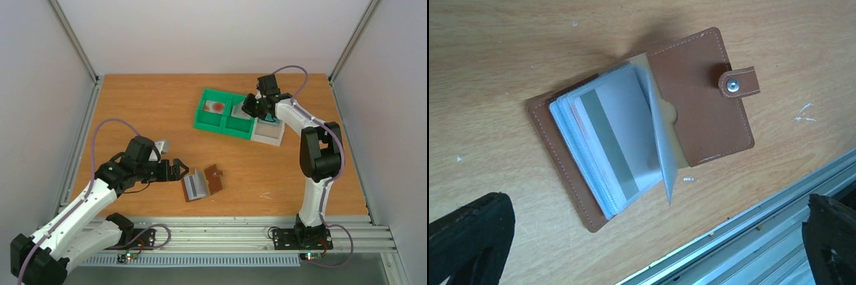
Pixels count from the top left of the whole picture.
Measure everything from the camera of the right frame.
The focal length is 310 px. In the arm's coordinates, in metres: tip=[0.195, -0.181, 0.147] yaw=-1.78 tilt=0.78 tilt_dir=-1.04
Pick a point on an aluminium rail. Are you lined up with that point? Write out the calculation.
Aluminium rail: at (785, 231)
Where the gripper would land if lowered vertically: (537, 158)
Error right in the image ≈ 0.282 m
Error up in the image ≈ -0.106 m
Image right, in the arm's axes = (cos(yaw), sin(yaw)) = (cos(-1.78), sin(-1.78)) = (-0.208, -0.978)
Image up, in the arm's axes = (-sin(yaw), cos(yaw)) = (0.978, -0.208)
Move = error right × image right + error up × image up = 0.282 × (-0.208, -0.978) + (-0.106) × (0.978, -0.208) = (-0.162, -0.254) m
Target = tip + move = (0.195, -0.181) + (-0.162, -0.254) = (0.033, -0.435) m
Distance to move = √((-0.162)² + (-0.254)²) = 0.301 m
Lined up (within 0.02 m)? 0.301 ≥ 0.02, so no
